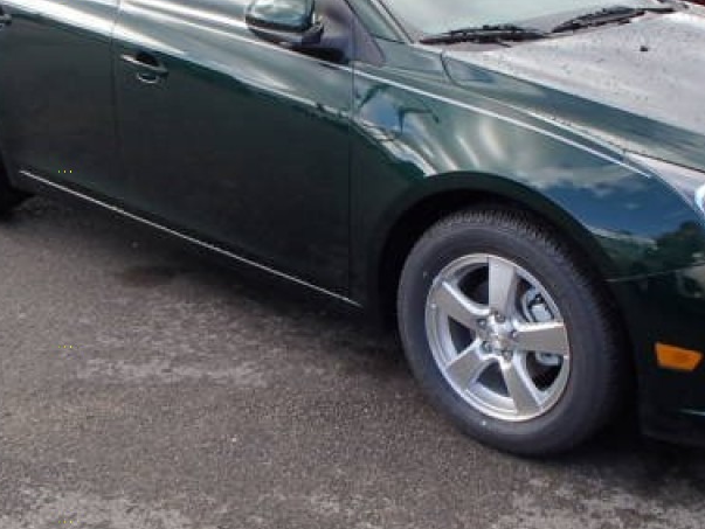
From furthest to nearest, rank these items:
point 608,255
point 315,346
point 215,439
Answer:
point 315,346 > point 215,439 > point 608,255

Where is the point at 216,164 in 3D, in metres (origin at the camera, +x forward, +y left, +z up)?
(3.45, 0.46, 0.35)

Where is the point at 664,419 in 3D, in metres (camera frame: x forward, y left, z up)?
(2.61, -0.82, -0.41)

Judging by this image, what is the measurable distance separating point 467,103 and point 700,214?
0.74m

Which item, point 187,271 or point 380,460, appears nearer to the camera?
point 380,460

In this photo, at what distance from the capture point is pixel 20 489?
2856 mm

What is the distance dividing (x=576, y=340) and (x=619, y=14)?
154 centimetres

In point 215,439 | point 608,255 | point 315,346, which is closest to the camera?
point 608,255

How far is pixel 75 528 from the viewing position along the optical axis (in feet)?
8.84

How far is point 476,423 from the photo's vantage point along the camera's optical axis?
297 centimetres

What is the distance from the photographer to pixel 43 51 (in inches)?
157

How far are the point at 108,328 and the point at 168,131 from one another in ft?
2.54

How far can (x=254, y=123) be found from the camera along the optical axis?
10.8ft

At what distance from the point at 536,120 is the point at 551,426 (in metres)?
0.86

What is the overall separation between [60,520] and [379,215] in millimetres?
1209

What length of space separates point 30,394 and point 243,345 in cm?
73

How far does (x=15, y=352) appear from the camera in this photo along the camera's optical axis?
3.61 meters

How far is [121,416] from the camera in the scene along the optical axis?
10.5ft

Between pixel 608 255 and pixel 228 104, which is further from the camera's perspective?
pixel 228 104

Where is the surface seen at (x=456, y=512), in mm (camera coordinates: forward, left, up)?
(2707, -281, -663)

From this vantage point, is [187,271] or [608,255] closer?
[608,255]

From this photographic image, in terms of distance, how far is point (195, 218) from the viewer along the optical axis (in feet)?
11.9

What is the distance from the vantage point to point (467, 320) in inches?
115
